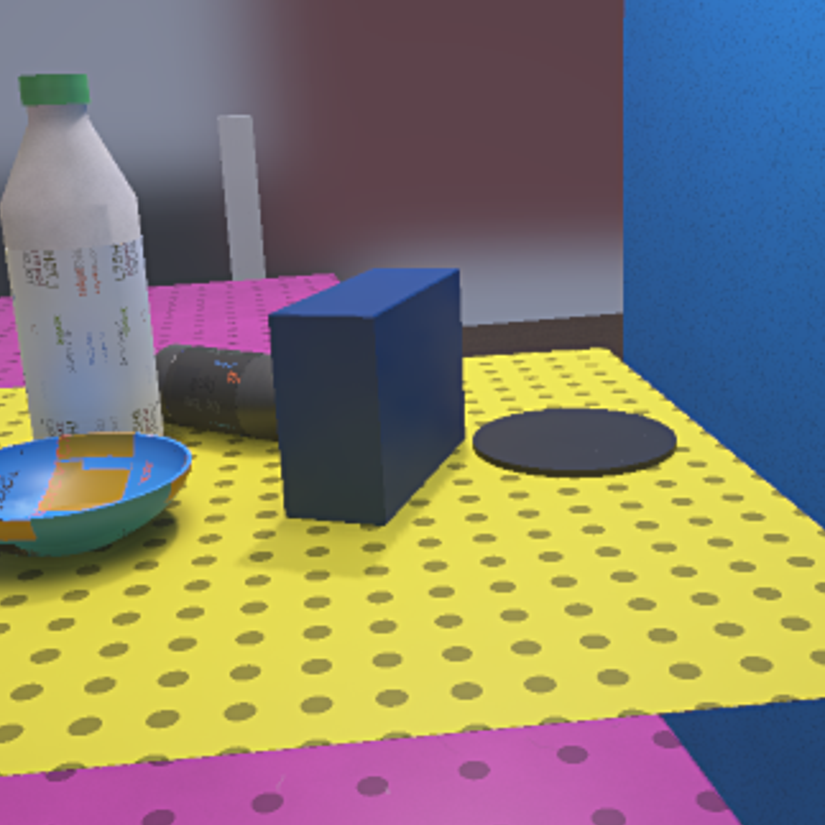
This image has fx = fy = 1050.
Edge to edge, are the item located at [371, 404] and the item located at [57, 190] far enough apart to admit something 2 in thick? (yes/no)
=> yes
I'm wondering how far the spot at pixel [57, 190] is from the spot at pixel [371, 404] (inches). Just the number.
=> 7
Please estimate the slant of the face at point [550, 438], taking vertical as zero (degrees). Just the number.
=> 90
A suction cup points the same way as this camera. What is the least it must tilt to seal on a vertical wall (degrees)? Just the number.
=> 16
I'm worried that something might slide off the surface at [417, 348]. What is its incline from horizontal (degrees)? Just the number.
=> 90
